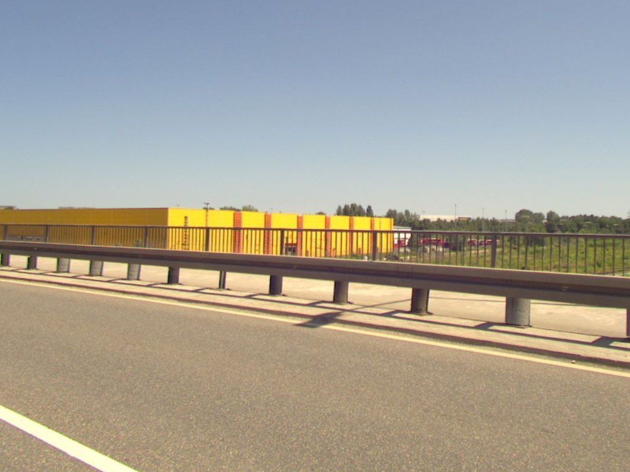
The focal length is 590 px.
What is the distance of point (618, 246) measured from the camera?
8593 millimetres

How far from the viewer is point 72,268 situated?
14813mm

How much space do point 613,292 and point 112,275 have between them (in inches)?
400

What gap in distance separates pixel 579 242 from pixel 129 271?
947cm

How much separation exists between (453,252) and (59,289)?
718cm

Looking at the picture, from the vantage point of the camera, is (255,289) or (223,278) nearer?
(255,289)

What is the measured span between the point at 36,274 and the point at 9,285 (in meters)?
1.41

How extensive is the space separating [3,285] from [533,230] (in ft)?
33.5

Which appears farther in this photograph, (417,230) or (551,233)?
(417,230)

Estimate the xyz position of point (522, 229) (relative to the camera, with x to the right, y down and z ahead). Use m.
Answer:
(3.42, -0.11, 9.63)

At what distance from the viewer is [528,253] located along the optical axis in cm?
939

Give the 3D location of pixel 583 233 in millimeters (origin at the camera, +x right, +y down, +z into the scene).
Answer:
(4075, -36, 8828)

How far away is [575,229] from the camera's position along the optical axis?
8828 mm

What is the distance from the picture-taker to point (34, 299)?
9986mm

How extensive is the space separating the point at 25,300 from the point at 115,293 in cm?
137

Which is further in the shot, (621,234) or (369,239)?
(369,239)

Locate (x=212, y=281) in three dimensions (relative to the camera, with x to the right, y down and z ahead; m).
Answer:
(-1.95, 0.84, 11.55)

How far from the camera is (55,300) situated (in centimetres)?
1005

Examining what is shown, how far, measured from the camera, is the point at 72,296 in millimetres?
10521

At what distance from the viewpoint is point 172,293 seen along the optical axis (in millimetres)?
9915

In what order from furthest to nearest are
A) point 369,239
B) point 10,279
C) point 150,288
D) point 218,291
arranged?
point 10,279 → point 369,239 → point 150,288 → point 218,291

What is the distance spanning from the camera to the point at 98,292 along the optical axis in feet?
35.4

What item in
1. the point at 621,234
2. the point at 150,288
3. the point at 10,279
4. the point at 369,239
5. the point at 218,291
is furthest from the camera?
the point at 10,279
